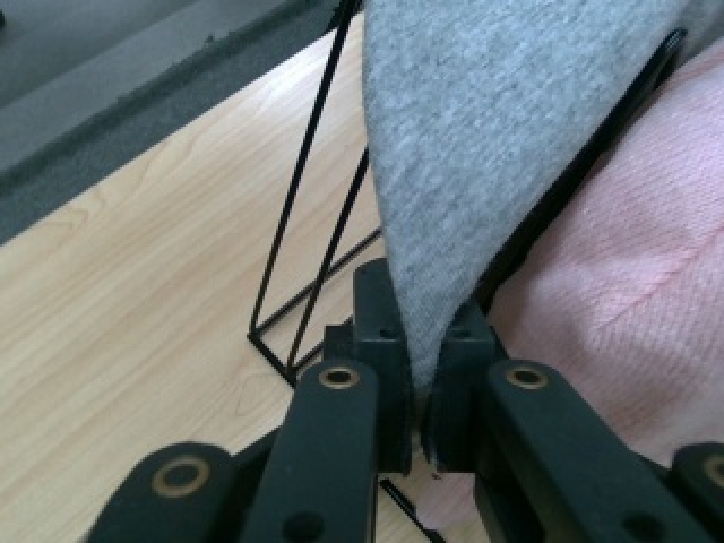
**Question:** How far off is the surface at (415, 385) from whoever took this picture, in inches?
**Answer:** 3.3

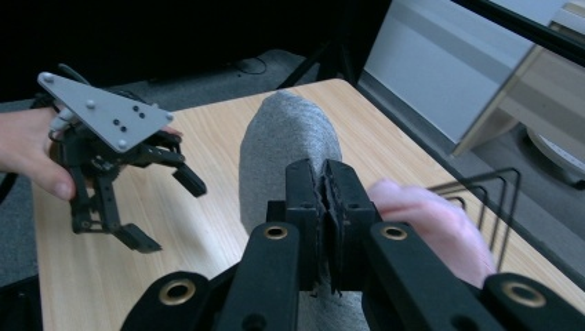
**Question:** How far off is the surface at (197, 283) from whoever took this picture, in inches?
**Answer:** 2.3

